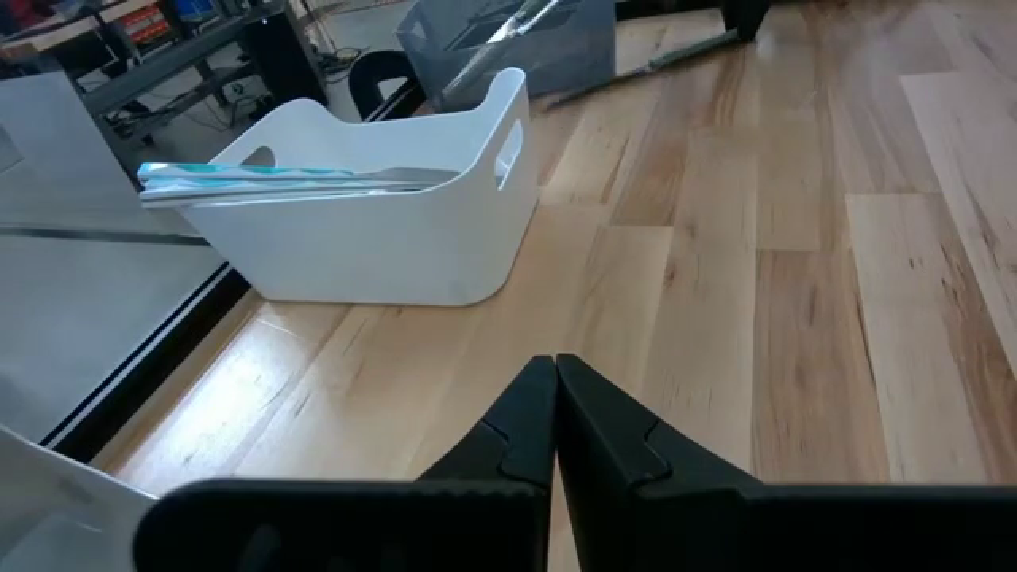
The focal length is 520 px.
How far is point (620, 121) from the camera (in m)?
0.40
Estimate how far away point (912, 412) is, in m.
0.19
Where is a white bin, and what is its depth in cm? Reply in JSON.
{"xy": [401, 247], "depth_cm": 26.2}
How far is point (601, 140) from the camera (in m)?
0.39
